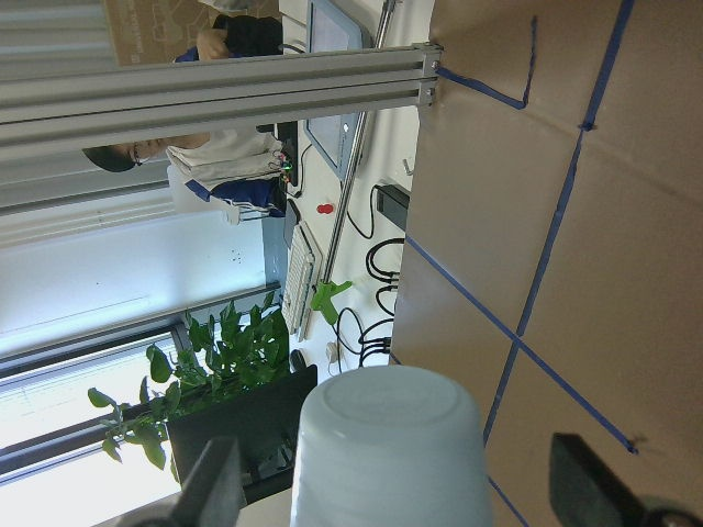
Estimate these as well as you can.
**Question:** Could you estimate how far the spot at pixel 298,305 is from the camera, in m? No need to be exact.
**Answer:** 1.43 meters

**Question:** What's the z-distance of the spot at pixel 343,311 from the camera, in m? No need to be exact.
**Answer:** 1.21 meters

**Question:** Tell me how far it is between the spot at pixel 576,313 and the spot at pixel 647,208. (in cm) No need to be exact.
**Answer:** 13 centimeters

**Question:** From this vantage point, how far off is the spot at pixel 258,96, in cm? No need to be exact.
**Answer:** 50 centimeters

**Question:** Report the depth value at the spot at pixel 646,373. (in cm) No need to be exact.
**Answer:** 44 centimeters

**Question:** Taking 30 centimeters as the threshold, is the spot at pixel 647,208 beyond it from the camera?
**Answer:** Yes

